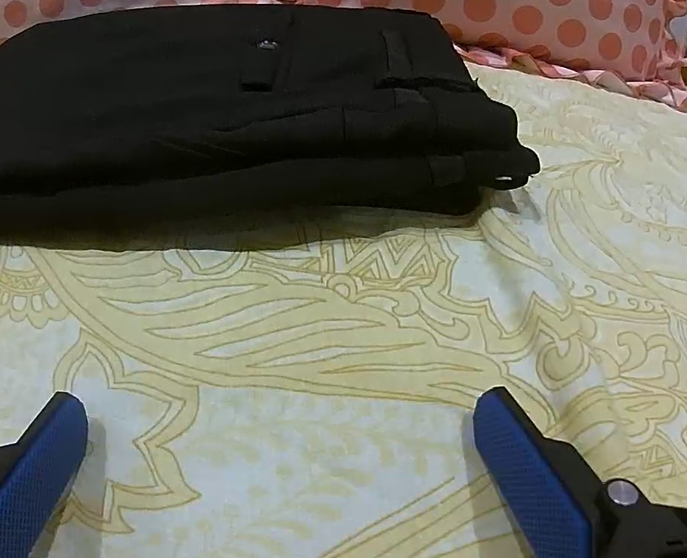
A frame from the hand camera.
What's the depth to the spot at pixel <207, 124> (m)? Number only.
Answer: 0.168
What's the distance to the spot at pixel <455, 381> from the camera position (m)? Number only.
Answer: 0.128
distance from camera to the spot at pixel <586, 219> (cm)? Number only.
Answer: 19.2
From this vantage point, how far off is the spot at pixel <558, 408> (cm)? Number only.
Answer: 12.0
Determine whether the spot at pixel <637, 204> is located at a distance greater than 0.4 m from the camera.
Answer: No.
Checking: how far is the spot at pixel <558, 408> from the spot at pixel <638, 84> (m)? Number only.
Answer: 0.399
